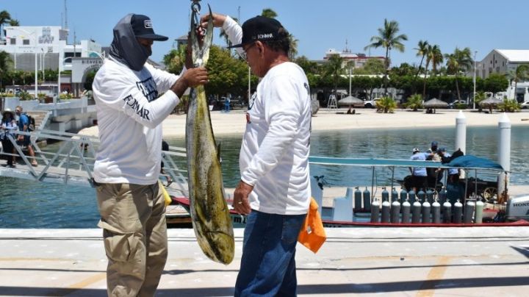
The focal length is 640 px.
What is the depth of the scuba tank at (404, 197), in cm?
1355.5
